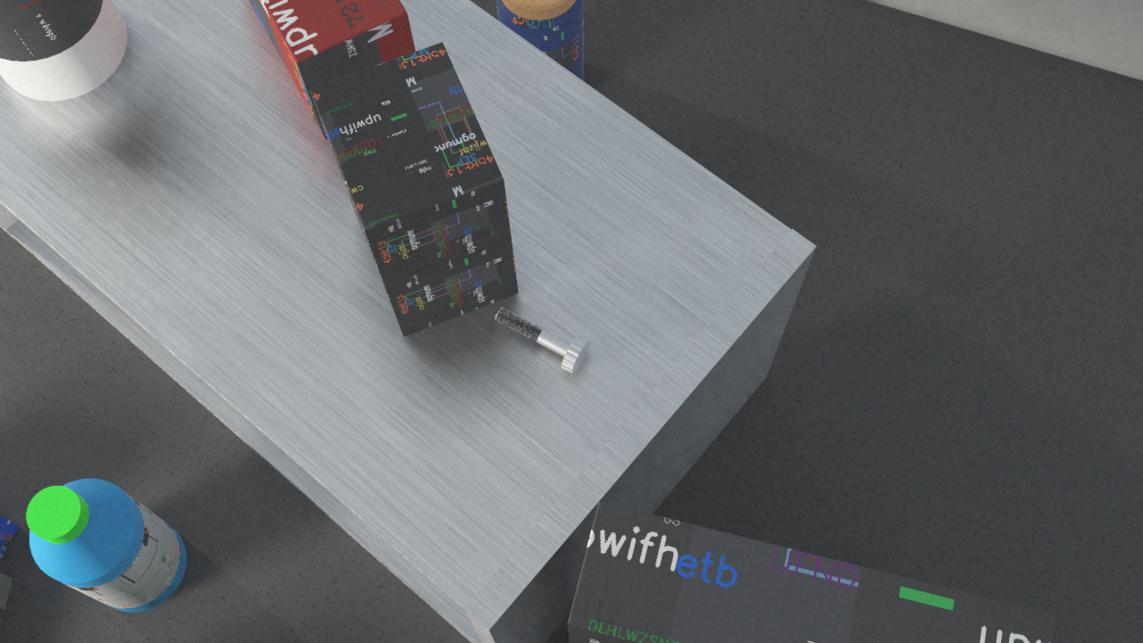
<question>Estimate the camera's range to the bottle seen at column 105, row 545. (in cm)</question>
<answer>about 72.7 cm</answer>
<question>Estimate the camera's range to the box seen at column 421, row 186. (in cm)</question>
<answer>about 55.9 cm</answer>
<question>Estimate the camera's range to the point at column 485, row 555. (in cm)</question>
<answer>about 62.6 cm</answer>
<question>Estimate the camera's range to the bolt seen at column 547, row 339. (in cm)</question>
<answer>about 65.4 cm</answer>
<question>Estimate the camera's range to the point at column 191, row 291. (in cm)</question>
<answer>about 68.1 cm</answer>
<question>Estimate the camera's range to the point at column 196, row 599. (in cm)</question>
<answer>about 82.8 cm</answer>
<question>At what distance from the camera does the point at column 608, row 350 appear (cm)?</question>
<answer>about 66.5 cm</answer>
